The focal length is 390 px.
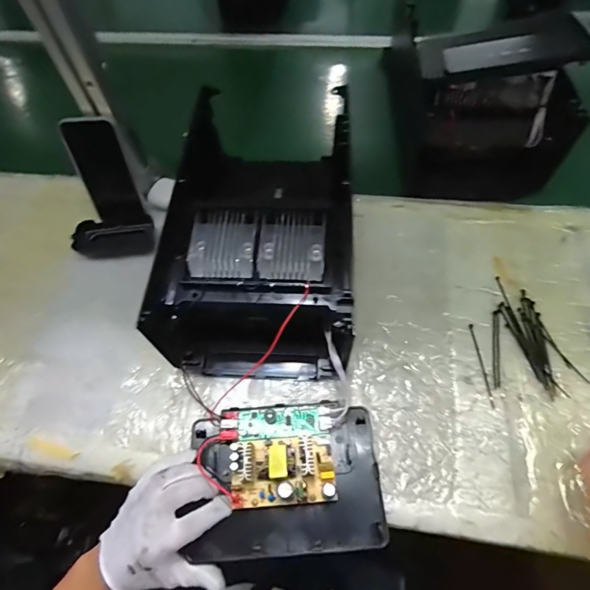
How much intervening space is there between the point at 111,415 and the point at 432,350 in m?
0.38

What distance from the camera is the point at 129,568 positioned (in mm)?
352

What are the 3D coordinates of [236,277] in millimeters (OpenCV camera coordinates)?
(-61, -19, 405)

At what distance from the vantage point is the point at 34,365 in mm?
478

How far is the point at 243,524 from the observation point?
366 mm

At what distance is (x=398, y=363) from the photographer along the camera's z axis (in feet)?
1.49

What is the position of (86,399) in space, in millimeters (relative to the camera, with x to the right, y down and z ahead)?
(-241, 121, 449)

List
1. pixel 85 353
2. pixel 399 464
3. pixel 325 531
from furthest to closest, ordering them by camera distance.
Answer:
pixel 85 353
pixel 399 464
pixel 325 531

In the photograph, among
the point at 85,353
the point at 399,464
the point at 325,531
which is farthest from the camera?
the point at 85,353

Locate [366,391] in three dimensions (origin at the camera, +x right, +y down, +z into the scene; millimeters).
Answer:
(81, 109, 438)

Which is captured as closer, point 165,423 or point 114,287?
point 165,423

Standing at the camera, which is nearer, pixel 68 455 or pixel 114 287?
pixel 68 455

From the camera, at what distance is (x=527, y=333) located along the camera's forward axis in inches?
18.05

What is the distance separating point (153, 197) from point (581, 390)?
0.60 metres

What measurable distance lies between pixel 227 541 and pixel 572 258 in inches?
20.59

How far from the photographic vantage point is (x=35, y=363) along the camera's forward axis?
0.48m

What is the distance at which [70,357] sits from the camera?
48.4cm

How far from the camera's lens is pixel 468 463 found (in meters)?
0.39

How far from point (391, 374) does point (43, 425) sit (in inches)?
15.71

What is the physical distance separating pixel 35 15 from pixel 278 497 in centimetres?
54.5

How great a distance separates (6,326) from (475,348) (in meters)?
0.59

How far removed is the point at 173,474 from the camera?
1.208 feet

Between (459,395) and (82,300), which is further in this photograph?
(82,300)
